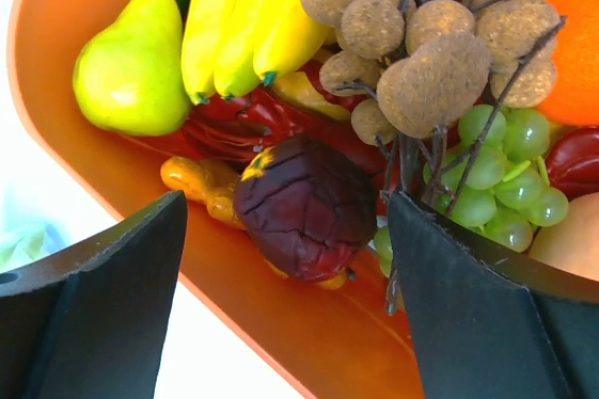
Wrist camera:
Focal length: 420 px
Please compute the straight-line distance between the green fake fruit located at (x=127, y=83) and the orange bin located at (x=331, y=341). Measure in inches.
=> 7.2 inches
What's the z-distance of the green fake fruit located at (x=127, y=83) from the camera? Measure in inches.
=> 9.4 inches
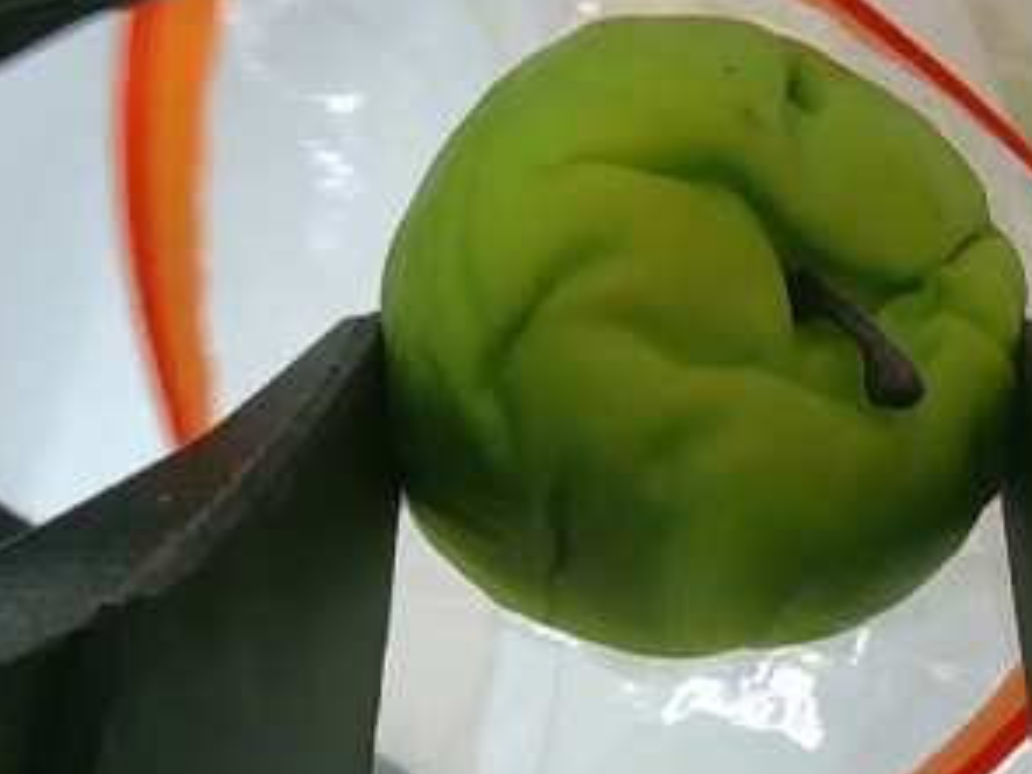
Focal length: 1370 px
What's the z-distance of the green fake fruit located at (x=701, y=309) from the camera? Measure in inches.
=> 4.8 inches
